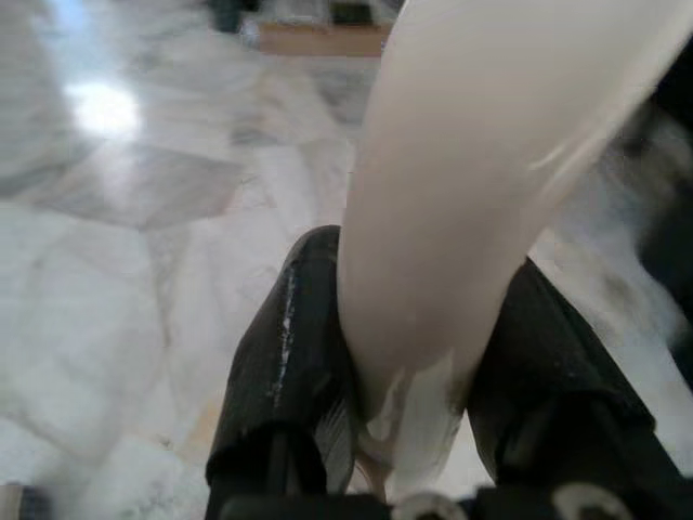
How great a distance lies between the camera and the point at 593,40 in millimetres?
67

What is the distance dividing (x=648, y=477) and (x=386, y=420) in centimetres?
4.2

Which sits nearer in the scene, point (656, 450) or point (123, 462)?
point (656, 450)

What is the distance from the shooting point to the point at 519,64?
0.070 m

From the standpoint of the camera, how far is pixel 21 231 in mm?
1009

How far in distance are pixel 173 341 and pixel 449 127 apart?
0.901 m

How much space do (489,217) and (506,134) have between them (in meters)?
0.015

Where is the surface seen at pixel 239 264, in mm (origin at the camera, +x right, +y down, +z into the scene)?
(-246, 24, 1002)

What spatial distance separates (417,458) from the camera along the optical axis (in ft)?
0.262

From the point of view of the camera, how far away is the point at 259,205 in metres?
1.133

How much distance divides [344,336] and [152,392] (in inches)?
34.44

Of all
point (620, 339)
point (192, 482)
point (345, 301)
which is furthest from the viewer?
point (620, 339)

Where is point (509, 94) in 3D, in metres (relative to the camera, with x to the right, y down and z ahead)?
(0.026, -0.026, 0.072)

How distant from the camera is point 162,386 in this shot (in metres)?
0.826

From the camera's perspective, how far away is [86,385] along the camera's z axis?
32.36 inches

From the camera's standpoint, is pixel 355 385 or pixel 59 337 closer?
pixel 355 385

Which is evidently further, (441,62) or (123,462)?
(123,462)

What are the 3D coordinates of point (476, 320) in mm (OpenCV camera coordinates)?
(19, 10, 64)

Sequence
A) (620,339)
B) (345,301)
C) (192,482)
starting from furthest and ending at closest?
(620,339) > (192,482) > (345,301)

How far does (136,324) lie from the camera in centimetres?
89.2

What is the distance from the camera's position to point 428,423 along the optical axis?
0.071 m

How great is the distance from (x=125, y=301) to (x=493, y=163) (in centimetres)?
98.2

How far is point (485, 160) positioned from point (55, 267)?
3.609 feet
